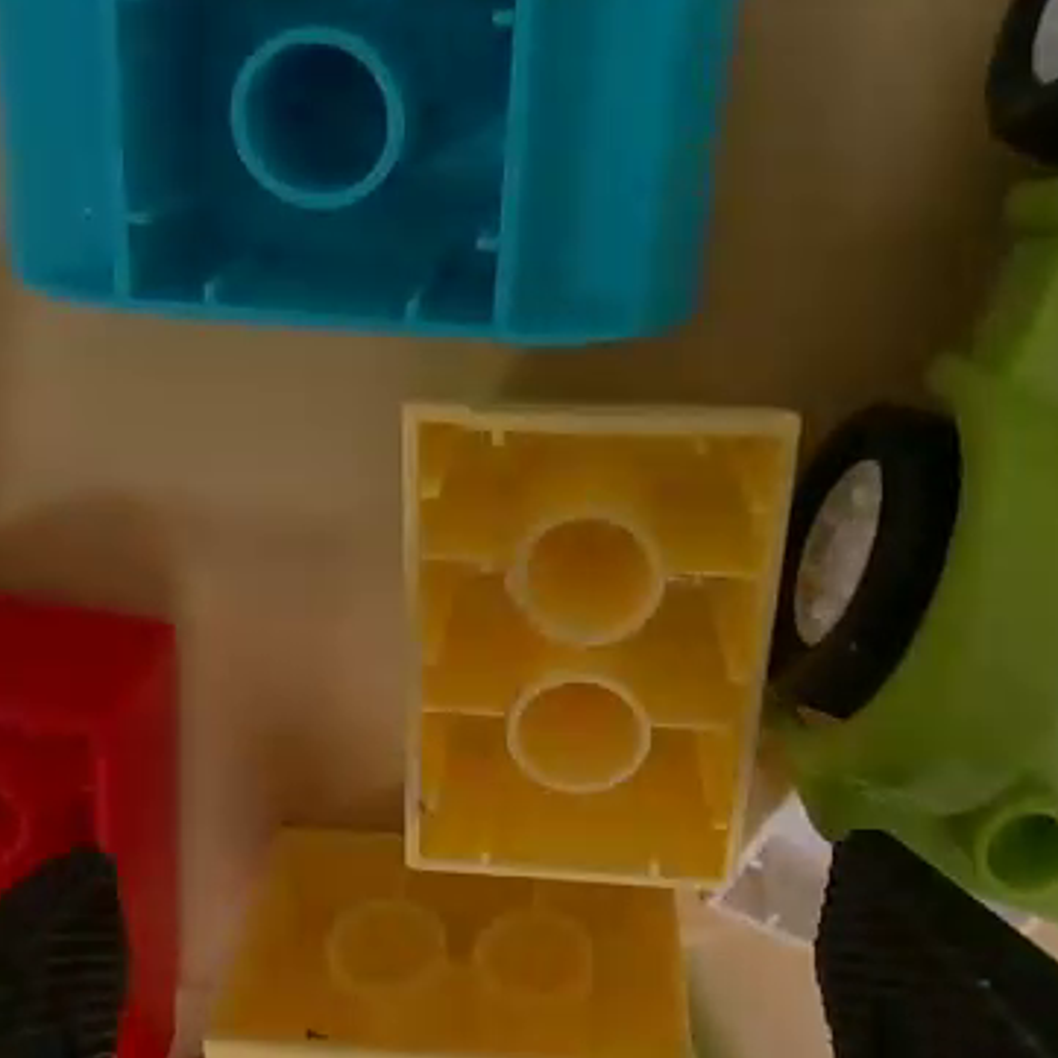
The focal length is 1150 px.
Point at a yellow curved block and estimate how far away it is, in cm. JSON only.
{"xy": [452, 1021], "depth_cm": 11.7}
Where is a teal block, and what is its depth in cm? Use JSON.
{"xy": [361, 104], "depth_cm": 9.2}
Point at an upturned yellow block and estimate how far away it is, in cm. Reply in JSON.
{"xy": [578, 649], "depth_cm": 10.5}
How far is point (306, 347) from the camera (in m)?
0.117
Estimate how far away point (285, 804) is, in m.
0.140
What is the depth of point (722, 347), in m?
0.113
